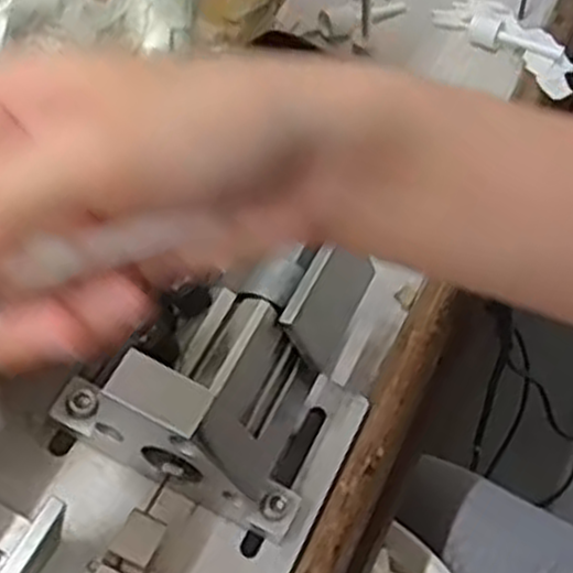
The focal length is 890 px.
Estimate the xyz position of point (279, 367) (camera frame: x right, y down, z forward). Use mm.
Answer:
(-3, 34, 371)

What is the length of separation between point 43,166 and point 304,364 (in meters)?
0.196

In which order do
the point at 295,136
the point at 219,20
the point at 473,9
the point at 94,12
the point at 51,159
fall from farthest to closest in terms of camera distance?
1. the point at 473,9
2. the point at 219,20
3. the point at 94,12
4. the point at 295,136
5. the point at 51,159

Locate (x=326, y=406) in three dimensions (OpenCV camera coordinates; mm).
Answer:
(19, 57, 419)

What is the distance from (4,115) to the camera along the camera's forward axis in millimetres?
223

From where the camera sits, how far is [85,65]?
22.0 centimetres

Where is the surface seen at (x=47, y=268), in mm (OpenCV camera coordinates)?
(-57, -4, 224)

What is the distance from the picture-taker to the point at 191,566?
1.223 feet

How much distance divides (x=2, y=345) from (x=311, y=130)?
0.091 metres

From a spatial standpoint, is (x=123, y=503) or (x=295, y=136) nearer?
(x=295, y=136)

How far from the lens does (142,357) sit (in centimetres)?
33.4

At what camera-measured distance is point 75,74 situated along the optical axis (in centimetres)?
21.9

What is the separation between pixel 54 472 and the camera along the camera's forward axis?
376mm

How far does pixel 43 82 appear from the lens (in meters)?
0.221

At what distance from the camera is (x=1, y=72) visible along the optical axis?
22.2 centimetres

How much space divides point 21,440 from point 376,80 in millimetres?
227

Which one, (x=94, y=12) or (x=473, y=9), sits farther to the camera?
(x=473, y=9)

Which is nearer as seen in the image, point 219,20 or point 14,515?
point 14,515

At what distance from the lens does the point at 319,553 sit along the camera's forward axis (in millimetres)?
391

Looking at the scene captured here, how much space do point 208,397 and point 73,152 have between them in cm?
15.2

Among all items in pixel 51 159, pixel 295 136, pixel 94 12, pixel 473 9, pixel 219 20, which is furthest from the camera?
pixel 473 9

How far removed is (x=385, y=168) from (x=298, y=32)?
39.3cm

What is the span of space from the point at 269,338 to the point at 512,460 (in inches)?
29.51
